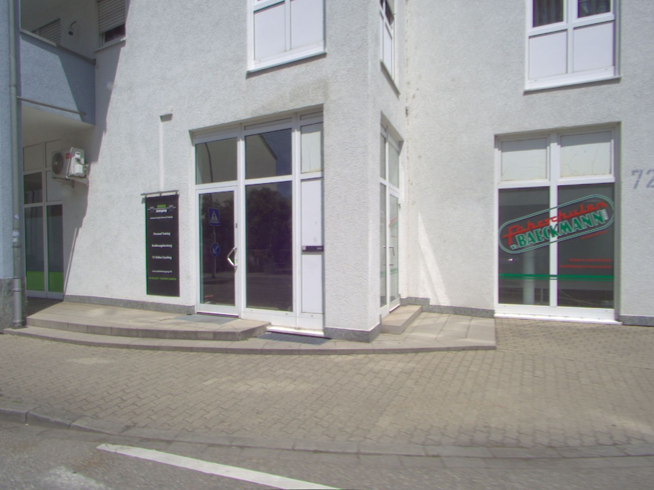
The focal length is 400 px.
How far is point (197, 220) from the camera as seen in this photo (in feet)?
23.6

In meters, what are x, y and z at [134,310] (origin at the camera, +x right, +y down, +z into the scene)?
(-3.72, 1.21, 7.58)

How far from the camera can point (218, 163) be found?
9.92 meters

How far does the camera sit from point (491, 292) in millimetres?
7748

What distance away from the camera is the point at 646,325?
6.87 m

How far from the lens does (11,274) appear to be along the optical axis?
22.5 feet

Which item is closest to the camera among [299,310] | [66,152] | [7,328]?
[299,310]

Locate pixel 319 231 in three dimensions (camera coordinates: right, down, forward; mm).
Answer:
(-124, -196, 6105)

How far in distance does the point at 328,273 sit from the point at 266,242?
8762 millimetres

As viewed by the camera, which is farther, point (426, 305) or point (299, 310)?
point (426, 305)

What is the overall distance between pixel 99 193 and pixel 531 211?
864cm

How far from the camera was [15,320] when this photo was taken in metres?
6.80

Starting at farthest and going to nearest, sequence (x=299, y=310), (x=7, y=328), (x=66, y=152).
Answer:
(x=66, y=152), (x=7, y=328), (x=299, y=310)

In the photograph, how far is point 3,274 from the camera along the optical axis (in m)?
6.78

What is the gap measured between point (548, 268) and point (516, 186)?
1.57 meters

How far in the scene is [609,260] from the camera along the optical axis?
7174 mm

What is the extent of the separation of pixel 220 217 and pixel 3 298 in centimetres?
895

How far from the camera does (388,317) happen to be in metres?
6.85

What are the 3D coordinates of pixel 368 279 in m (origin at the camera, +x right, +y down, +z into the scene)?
(0.57, 0.47, 5.65)

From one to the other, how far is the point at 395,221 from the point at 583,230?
10.9 feet

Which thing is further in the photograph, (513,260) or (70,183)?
(70,183)

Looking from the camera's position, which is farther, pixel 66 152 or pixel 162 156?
pixel 66 152

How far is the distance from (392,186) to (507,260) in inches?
101
